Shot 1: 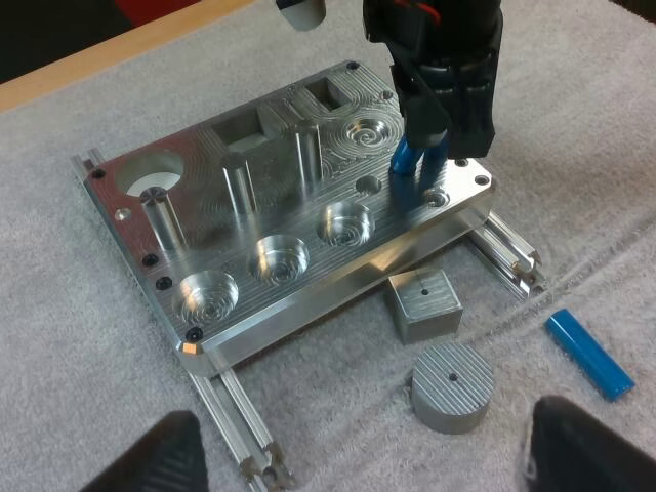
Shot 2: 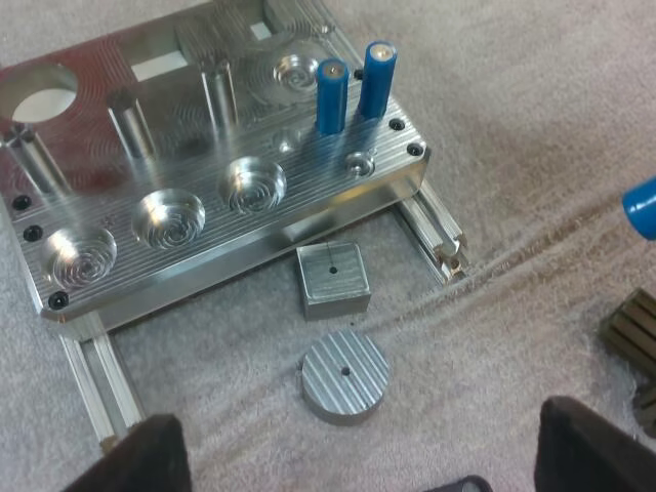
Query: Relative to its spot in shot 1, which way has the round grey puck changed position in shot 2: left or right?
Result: left
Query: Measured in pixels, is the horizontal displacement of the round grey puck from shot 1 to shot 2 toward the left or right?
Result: left
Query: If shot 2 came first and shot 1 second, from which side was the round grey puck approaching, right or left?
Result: left
